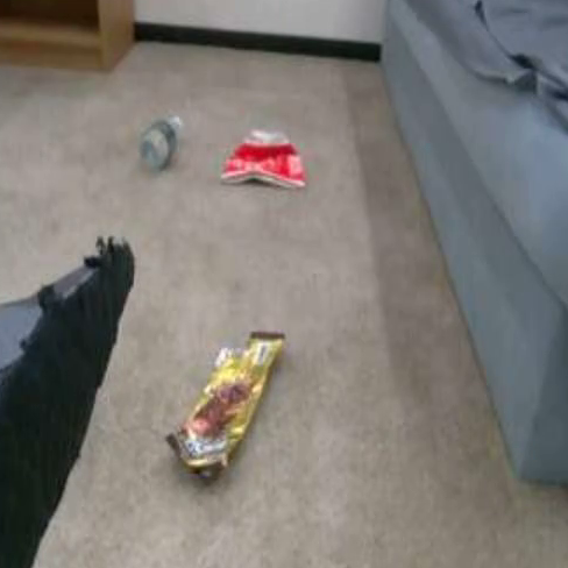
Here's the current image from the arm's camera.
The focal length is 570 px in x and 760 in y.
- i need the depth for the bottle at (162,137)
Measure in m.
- 1.157 meters
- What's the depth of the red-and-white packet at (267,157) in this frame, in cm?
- 118.4 centimeters
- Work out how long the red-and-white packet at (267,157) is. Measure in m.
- 0.148 meters
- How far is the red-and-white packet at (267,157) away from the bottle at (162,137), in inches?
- 8.4 inches
